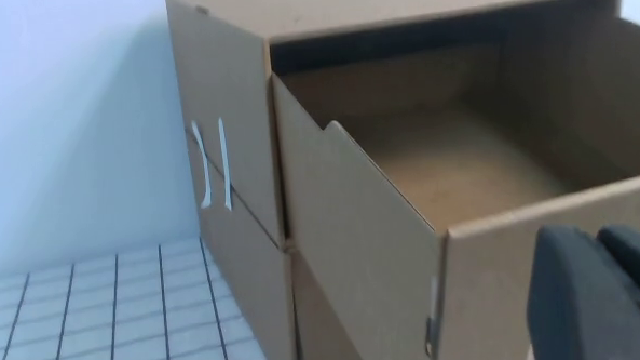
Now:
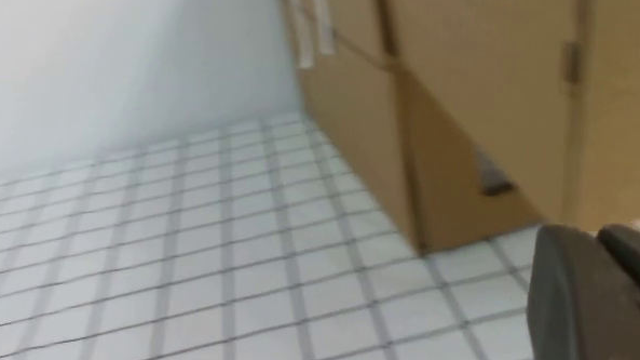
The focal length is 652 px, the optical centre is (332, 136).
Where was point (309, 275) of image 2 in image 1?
out of view
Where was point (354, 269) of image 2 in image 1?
out of view
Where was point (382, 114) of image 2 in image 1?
[277, 285]
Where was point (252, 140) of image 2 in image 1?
[147, 271]
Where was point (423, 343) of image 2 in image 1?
out of view
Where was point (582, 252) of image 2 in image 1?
on the gripper
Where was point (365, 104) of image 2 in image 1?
[262, 267]
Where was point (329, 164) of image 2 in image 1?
[222, 306]
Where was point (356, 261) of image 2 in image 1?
out of view
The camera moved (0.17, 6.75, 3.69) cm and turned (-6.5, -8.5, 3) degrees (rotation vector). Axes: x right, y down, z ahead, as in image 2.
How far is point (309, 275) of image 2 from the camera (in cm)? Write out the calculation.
In image 1: out of view, so can't triangulate
Estimated depth ≈ 46.8 cm
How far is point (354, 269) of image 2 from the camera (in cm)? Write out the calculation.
In image 1: out of view, so can't triangulate
Estimated depth ≈ 46.5 cm
